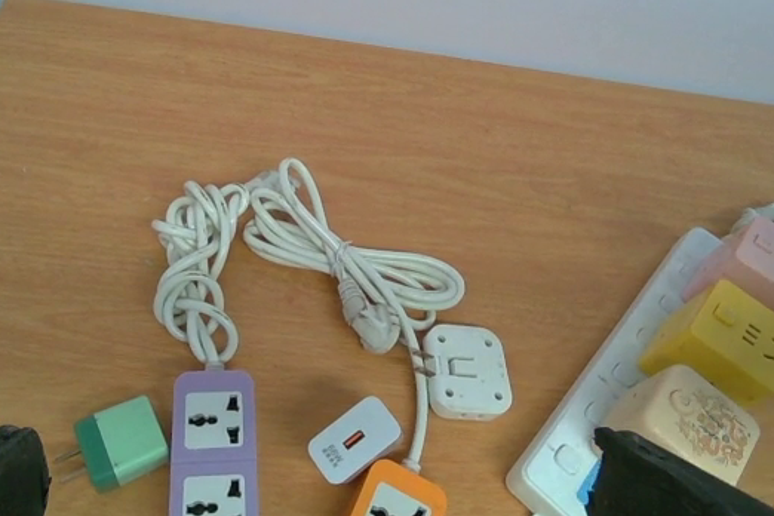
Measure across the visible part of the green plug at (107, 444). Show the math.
Actual size ~ 4.3 cm
Endpoints: (95, 414), (124, 484)
Apparent size = sqrt((124 - 95)**2 + (484 - 414)**2) = 76 px
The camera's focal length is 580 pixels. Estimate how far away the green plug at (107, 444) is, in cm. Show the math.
Distance from the camera = focal length * actual size / apparent size = 580 * 4.3 / 76 = 32.8 cm
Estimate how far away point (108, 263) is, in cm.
42.8
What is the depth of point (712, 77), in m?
0.651
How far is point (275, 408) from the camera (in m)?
0.383
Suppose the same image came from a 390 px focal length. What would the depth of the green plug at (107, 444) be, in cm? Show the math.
Distance from the camera = focal length * actual size / apparent size = 390 * 4.3 / 76 = 22.1 cm
